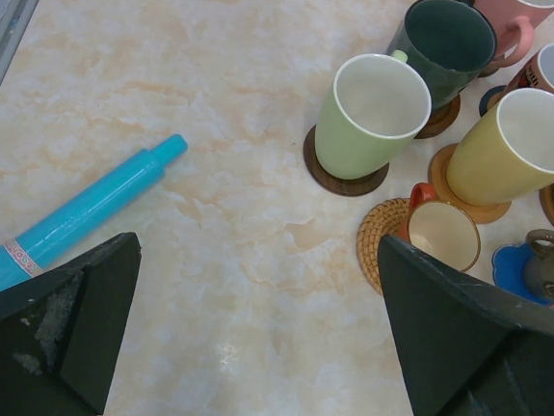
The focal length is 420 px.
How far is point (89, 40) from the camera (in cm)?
45.1
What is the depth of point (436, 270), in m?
0.11
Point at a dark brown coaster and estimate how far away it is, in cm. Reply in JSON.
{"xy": [319, 173], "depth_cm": 41.2}
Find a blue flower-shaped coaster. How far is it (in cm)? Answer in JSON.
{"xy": [510, 269], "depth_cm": 40.1}
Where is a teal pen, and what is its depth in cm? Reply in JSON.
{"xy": [66, 221], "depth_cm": 34.1}
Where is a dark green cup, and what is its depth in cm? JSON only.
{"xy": [447, 42], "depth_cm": 42.0}
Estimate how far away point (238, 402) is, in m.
0.33
